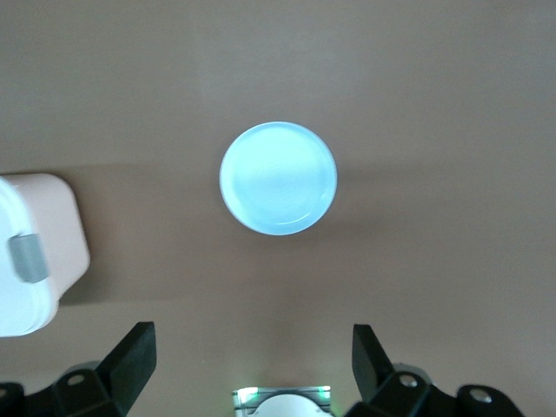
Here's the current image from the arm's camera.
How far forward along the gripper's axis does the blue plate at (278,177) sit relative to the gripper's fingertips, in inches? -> 15.6 in
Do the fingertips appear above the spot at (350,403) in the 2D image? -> yes
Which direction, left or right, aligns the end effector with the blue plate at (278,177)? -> right
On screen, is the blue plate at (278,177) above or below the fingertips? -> above
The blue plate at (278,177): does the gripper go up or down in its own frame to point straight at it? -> up
